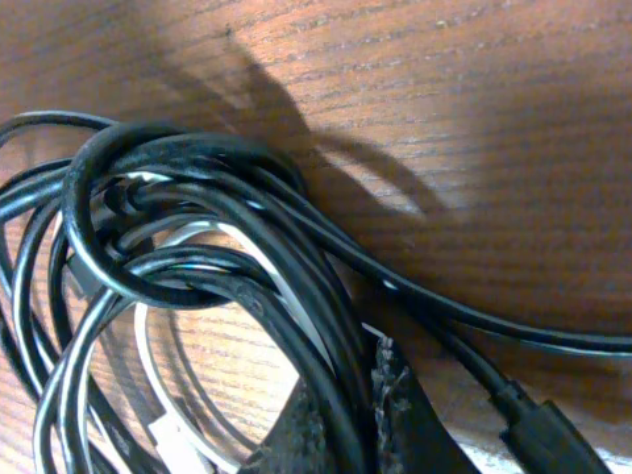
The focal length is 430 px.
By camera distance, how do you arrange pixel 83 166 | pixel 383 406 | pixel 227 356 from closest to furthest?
pixel 383 406
pixel 83 166
pixel 227 356

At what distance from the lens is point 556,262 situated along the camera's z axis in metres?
0.077

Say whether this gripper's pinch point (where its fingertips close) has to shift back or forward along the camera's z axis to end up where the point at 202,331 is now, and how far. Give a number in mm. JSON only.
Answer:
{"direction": "forward", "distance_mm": 33}

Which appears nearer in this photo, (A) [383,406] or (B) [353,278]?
(A) [383,406]

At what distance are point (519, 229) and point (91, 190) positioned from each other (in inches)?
3.45

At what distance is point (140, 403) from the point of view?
14.8cm

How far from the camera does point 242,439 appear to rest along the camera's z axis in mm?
125

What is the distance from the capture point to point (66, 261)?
13.9 cm

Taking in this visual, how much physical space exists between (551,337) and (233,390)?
8.6 centimetres

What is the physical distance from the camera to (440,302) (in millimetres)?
85

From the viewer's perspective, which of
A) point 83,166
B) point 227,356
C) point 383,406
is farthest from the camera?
point 227,356

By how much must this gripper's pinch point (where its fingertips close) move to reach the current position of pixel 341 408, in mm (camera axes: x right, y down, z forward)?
(-3, -5, -23)

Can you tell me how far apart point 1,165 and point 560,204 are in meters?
0.200

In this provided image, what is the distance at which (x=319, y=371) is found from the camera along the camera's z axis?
0.256ft

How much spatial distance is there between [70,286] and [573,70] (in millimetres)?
156

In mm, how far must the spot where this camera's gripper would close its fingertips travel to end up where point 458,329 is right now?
28

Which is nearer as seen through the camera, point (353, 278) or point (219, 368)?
point (353, 278)

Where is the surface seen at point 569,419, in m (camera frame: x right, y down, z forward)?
(0.049, 0.035, 0.079)

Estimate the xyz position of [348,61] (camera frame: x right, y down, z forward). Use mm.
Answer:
(7, -39, 95)

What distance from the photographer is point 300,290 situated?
0.084m

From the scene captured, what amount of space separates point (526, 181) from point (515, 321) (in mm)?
28

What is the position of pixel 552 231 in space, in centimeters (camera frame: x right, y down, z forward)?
(4.4, -0.1, 7.7)

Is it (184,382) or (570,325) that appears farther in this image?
(184,382)

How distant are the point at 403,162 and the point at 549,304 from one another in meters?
0.041

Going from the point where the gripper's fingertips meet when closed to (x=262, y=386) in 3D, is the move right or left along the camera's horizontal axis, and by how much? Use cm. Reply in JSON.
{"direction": "left", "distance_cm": 2.1}

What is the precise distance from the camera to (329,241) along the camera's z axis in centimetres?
9.3

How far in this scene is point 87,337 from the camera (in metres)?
0.116
